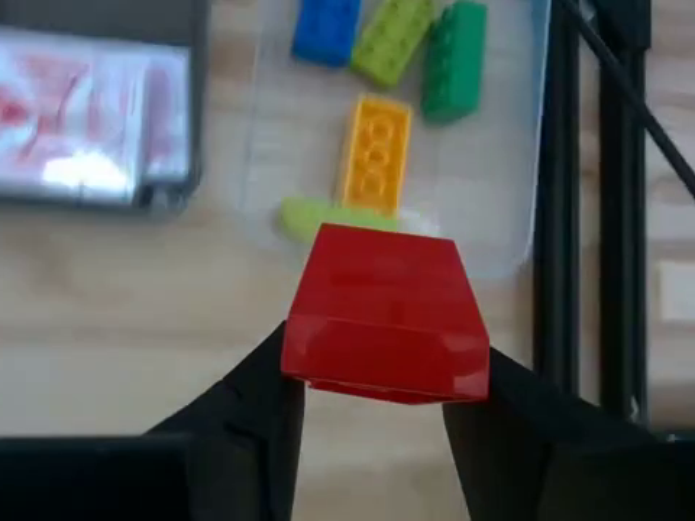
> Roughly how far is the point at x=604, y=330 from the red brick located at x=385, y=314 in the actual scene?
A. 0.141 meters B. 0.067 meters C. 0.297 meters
C. 0.297 meters
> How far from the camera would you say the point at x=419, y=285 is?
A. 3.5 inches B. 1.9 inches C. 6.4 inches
A. 3.5 inches
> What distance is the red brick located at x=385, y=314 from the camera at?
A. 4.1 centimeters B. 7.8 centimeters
B. 7.8 centimeters
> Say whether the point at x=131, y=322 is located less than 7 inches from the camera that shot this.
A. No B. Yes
A. No
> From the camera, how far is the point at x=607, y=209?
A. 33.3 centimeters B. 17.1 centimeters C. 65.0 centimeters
A. 33.3 centimeters
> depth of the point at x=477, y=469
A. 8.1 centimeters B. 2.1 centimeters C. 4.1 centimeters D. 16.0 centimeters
A. 8.1 centimeters
